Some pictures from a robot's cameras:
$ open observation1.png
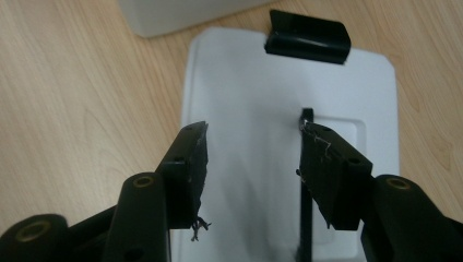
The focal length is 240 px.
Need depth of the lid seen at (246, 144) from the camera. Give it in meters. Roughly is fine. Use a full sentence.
The distance from the camera to the lid seen at (246, 144) is 0.17m.
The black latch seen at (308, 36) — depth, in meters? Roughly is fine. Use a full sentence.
Along the camera's viewing axis, the black latch seen at (308, 36) is 0.18m out.
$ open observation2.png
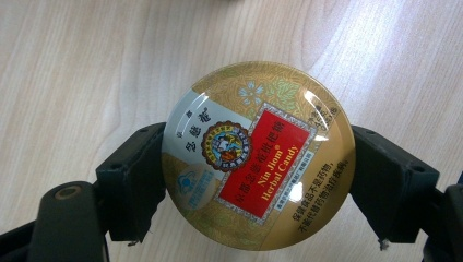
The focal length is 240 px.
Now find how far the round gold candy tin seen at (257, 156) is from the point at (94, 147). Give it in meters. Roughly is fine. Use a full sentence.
A straight line from the point at (94, 147) to the round gold candy tin seen at (257, 156) would be 0.15m long.
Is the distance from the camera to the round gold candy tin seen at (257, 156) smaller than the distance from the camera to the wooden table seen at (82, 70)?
yep
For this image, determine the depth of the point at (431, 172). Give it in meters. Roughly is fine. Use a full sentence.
In camera coordinates, the point at (431, 172) has a depth of 0.06m.
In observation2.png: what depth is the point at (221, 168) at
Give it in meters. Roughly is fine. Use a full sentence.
Relative to the camera, the point at (221, 168) sits at a depth of 0.08m.
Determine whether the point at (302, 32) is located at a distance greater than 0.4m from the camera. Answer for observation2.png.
nope
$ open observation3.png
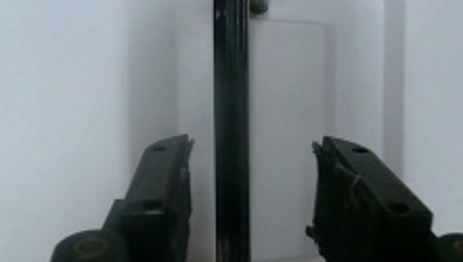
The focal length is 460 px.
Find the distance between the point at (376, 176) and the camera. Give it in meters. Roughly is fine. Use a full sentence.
The estimated depth of the point at (376, 176) from the camera is 0.09m.
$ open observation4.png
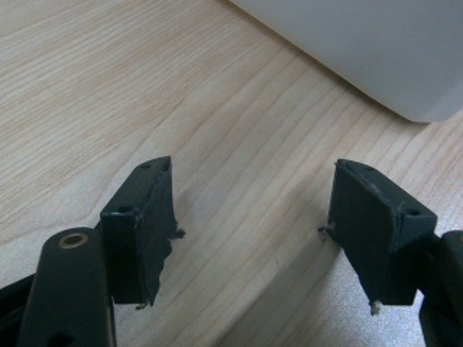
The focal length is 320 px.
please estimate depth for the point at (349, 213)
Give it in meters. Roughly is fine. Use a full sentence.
The camera sees the point at (349, 213) at a depth of 0.08m.
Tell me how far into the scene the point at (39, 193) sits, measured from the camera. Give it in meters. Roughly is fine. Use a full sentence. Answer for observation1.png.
Measured from the camera, the point at (39, 193) is 0.16m away.
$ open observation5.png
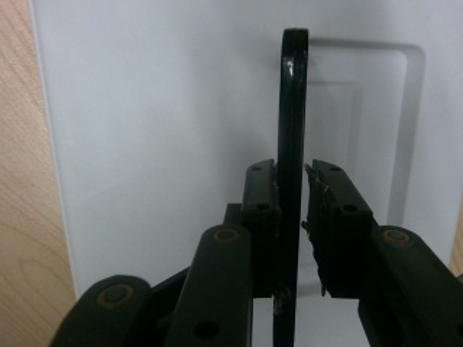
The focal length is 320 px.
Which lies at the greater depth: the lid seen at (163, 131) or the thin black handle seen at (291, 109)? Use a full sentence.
Comparing how far the lid seen at (163, 131) and the thin black handle seen at (291, 109) are from the camera, the farther is the lid.
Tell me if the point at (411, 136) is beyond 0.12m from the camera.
yep
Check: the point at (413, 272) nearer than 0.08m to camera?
yep
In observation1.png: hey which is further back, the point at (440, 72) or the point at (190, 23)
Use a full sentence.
Checking the point at (440, 72) against the point at (190, 23), the farther from the camera turns out to be the point at (440, 72).
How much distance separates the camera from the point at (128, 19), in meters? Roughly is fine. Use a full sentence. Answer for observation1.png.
The distance between the lens and the point at (128, 19) is 0.18m.
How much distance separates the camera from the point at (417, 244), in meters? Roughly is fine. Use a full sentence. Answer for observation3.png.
Measured from the camera, the point at (417, 244) is 0.08m away.
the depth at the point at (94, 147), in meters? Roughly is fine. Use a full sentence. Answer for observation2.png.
The distance between the lens and the point at (94, 147) is 0.18m.
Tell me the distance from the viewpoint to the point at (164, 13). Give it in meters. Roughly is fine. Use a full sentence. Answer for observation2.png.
Seen from the camera, the point at (164, 13) lies at a depth of 0.17m.
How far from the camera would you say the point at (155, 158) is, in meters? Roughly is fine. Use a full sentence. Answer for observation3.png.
The point at (155, 158) has a depth from the camera of 0.09m.
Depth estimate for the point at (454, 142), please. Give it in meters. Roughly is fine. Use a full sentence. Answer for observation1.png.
The estimated depth of the point at (454, 142) from the camera is 0.25m.
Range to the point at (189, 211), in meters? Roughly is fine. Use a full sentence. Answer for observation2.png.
The range from the camera to the point at (189, 211) is 0.09m.
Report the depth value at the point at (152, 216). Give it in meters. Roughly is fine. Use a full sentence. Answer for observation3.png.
The point at (152, 216) has a depth from the camera of 0.07m.
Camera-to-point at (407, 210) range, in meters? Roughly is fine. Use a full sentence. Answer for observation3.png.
Looking through the camera, the point at (407, 210) is about 0.08m away.
